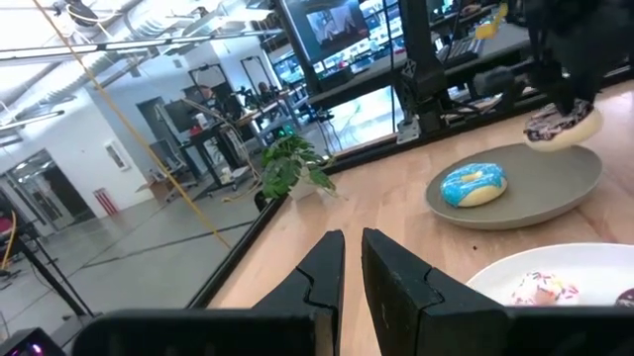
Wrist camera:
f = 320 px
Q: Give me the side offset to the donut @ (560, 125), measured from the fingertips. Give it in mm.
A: 265 mm to the right, more or less.
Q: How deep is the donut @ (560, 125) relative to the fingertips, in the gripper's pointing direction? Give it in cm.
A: 26.9 cm.
